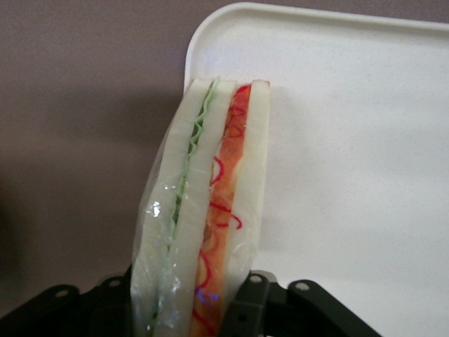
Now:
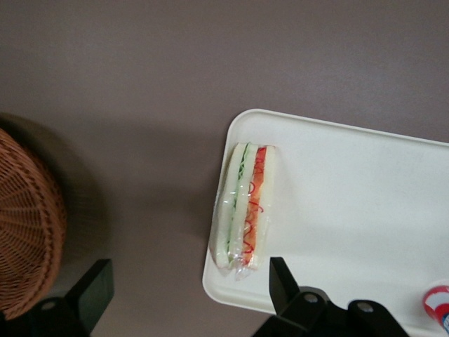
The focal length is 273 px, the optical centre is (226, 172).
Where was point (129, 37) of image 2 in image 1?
out of view
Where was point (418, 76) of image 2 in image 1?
out of view
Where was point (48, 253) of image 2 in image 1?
out of view
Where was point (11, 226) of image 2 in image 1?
out of view
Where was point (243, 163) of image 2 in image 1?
[200, 118]
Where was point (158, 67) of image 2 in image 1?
out of view
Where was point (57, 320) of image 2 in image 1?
on the gripper
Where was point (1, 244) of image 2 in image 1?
out of view
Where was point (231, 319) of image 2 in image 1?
out of view
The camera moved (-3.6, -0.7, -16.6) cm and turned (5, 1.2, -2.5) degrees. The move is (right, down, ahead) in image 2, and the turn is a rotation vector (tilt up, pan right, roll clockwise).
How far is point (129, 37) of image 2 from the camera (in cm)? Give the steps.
Match in image 1: out of view, so can't triangulate
Estimated depth ≈ 32.5 cm
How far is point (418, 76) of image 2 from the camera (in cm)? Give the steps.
Match in image 1: out of view, so can't triangulate
Estimated depth ≈ 30.6 cm
